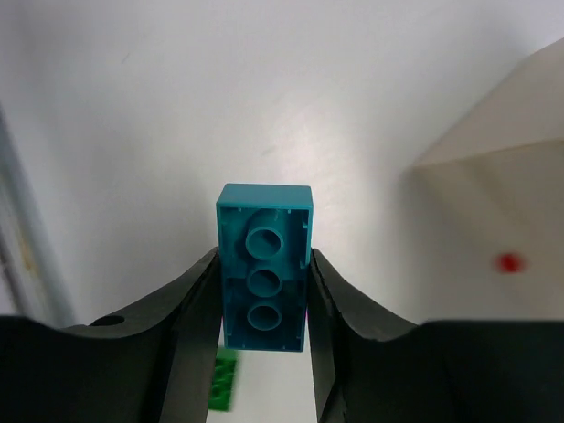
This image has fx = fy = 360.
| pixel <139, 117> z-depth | 30.8 cm. |
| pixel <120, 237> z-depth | 30.9 cm. |
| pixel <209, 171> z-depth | 31.6 cm. |
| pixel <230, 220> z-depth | 12.7 cm. |
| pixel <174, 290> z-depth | 9.6 cm. |
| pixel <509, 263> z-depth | 31.5 cm. |
